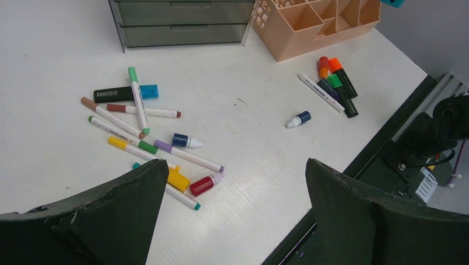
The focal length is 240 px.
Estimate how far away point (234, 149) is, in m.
0.431
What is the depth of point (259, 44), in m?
0.545
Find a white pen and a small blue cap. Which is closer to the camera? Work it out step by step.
White pen: at (308, 82), depth ~ 52.5 cm
Small blue cap: at (149, 89), depth ~ 42.4 cm
Depths: 42.4 < 52.5
Closer: small blue cap
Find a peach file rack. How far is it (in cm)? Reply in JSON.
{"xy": [311, 25], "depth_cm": 51.8}
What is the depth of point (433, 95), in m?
0.617
